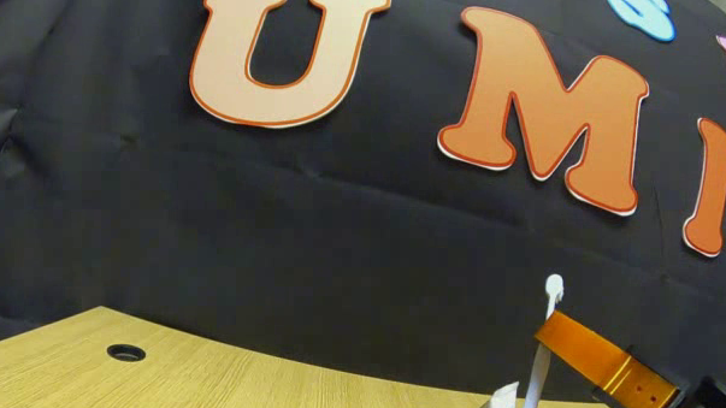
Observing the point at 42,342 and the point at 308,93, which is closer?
the point at 42,342

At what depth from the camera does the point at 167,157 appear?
0.618 meters

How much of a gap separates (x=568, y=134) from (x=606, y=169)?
97 mm

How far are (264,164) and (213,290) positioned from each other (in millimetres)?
263

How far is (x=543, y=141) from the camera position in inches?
23.20

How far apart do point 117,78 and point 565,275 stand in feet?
3.037

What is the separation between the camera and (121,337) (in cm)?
48.9

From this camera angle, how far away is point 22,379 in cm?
26.7

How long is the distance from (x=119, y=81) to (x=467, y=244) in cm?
72.5

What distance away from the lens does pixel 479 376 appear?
24.19 inches

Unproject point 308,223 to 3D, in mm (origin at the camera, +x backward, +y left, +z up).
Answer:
(-611, 86, -35)

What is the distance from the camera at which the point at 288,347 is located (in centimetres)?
61.1

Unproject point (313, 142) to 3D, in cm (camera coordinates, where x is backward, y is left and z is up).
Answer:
(-61.3, 7.6, 11.4)

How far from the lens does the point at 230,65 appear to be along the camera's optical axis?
2.084 feet

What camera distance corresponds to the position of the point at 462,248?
0.605 m

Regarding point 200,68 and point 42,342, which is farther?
point 200,68

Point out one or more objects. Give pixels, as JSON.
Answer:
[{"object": "white toothbrush", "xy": [541, 366]}]
